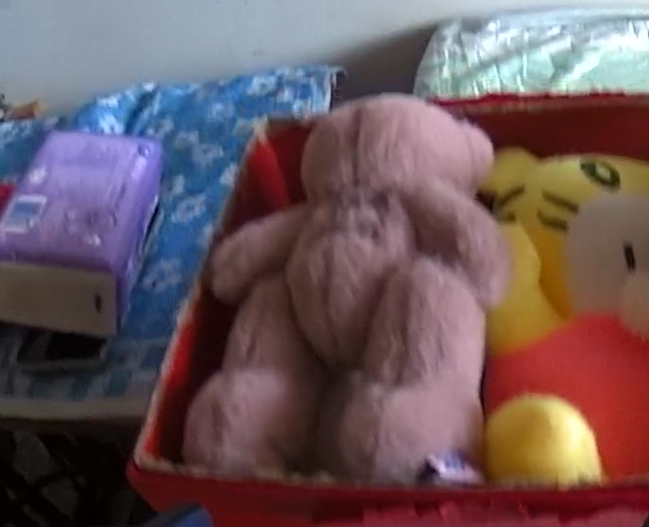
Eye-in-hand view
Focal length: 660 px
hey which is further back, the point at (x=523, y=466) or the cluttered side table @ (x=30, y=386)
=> The cluttered side table @ (x=30, y=386) is further.
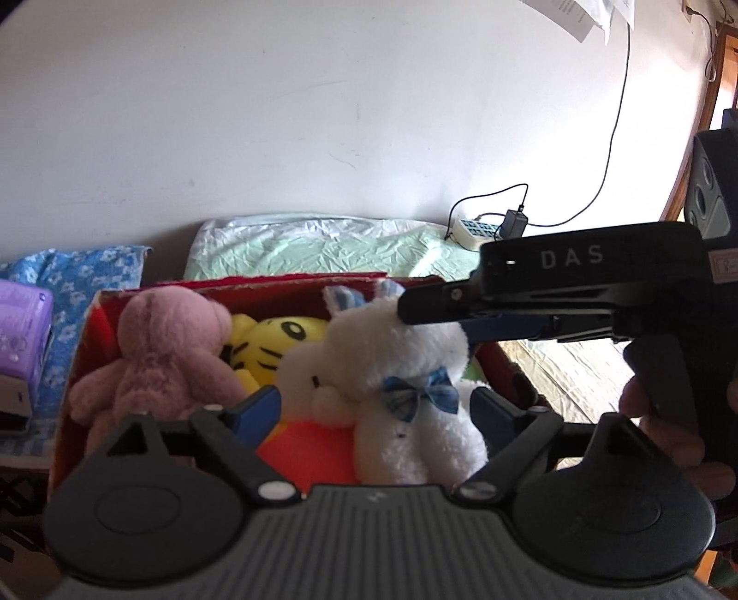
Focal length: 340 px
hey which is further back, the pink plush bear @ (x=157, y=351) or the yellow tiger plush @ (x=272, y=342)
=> The yellow tiger plush is further.
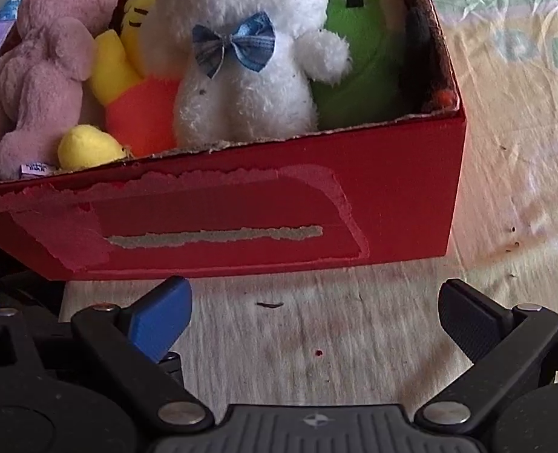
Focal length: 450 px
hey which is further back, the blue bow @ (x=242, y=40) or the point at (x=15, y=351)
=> The blue bow @ (x=242, y=40) is further.
